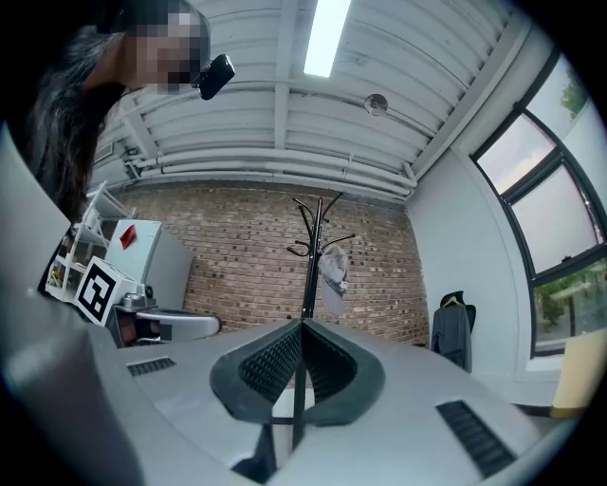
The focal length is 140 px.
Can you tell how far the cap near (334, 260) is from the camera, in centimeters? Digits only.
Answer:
55.8
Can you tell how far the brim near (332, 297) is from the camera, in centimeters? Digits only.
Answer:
49.5
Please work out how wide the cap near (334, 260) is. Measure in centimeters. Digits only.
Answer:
8.7
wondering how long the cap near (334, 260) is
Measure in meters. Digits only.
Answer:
0.266
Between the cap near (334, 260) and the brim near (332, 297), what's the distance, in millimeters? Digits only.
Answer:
144
